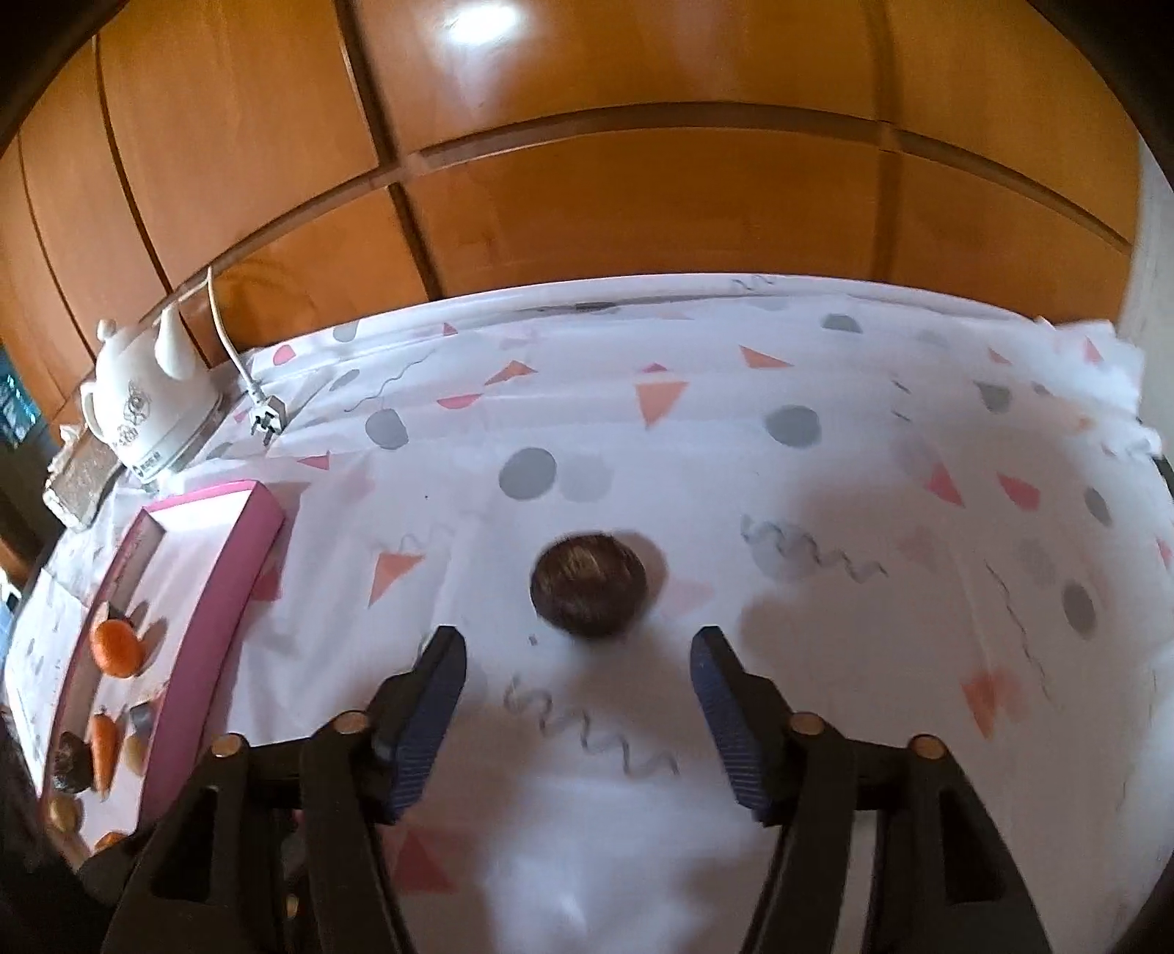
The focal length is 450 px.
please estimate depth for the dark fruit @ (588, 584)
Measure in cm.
16.0 cm
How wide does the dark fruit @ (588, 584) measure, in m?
0.042 m
